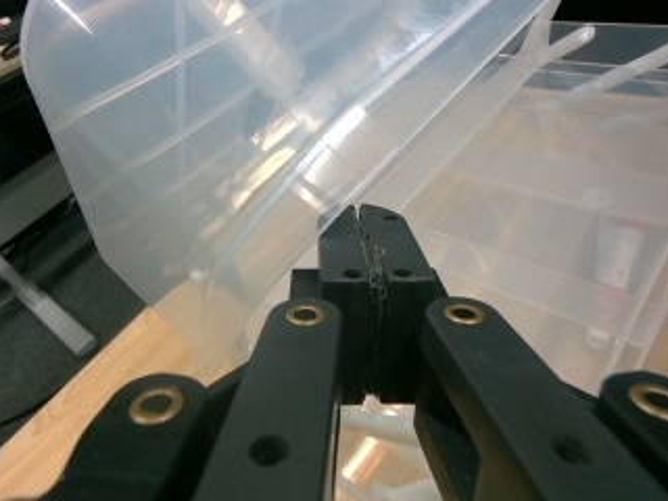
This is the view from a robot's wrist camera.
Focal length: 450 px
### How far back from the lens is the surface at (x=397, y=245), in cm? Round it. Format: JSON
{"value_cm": 10}

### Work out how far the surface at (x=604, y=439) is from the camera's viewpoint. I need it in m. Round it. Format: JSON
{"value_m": 0.05}

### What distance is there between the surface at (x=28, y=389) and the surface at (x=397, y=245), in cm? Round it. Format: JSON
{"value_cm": 152}

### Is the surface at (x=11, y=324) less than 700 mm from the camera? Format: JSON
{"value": false}

